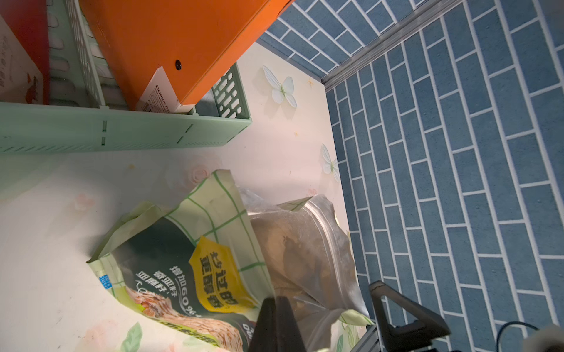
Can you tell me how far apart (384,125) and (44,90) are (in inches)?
25.38

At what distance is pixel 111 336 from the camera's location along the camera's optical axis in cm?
21.1

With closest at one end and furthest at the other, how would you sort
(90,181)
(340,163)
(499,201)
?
(90,181) → (499,201) → (340,163)

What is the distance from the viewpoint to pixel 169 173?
277mm

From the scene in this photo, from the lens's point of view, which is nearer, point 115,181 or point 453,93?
point 115,181

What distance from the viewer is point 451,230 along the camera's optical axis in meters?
0.452

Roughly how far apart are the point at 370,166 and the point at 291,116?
0.280 m

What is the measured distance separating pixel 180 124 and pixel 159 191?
0.312 ft

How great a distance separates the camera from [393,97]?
532 mm

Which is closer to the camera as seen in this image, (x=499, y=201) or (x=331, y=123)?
(x=499, y=201)

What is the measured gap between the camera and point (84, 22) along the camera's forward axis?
0.240 metres

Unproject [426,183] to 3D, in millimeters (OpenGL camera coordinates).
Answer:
(370, 9, -483)

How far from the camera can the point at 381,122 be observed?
0.557 m

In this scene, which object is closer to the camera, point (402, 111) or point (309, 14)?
point (309, 14)

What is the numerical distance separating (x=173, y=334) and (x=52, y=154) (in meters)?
0.234

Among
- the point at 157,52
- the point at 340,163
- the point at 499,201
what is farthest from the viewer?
the point at 340,163

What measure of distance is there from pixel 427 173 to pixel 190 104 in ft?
1.771

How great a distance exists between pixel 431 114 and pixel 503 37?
0.525 feet

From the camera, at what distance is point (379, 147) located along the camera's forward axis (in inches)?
22.14

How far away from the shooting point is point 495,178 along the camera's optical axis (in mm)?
400

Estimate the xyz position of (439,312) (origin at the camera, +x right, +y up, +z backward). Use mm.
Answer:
(393, -282, -474)

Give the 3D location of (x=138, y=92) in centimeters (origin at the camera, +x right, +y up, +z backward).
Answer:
(-16.1, 10.4, -23.1)

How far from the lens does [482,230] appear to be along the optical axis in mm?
416
